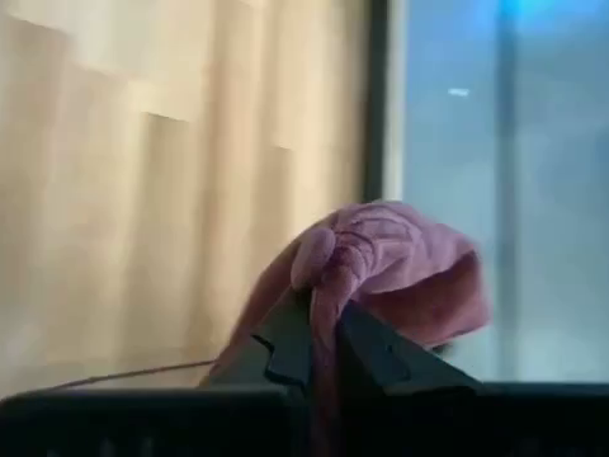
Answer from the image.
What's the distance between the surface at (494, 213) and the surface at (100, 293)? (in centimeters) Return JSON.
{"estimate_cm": 175.6}
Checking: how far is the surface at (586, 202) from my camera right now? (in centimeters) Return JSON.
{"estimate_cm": 205.4}
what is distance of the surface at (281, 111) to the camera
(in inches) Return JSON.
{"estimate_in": 13.6}
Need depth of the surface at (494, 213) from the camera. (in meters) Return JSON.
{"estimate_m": 1.759}
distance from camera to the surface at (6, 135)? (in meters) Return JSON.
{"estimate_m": 0.249}
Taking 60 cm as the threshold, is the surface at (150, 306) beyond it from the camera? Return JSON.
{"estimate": false}
